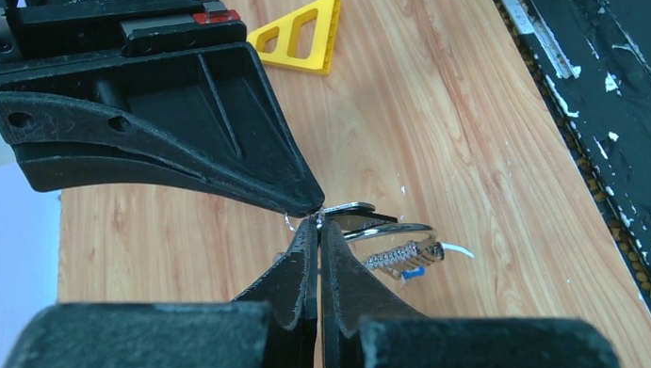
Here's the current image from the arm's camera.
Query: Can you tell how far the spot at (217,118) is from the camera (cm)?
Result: 16.7 centimetres
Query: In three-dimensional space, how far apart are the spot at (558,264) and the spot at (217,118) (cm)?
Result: 27.4 centimetres
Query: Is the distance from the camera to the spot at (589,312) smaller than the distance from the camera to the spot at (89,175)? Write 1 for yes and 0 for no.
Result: 0
